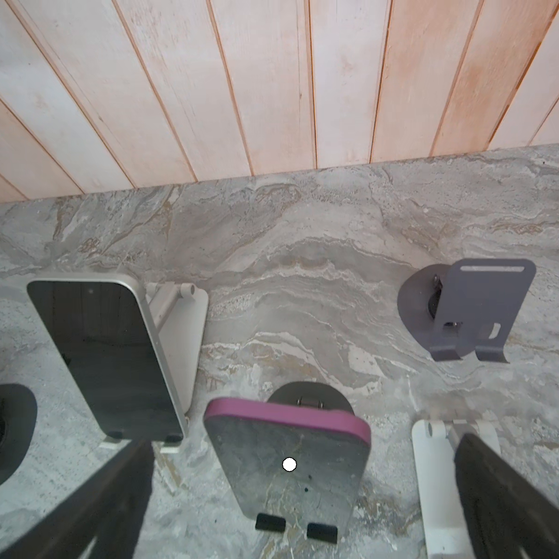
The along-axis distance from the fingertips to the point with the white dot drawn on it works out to 33 millimetres.
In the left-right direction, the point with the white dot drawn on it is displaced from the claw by 5 millimetres to the left.
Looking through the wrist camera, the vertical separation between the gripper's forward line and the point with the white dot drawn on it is 56 millimetres down.
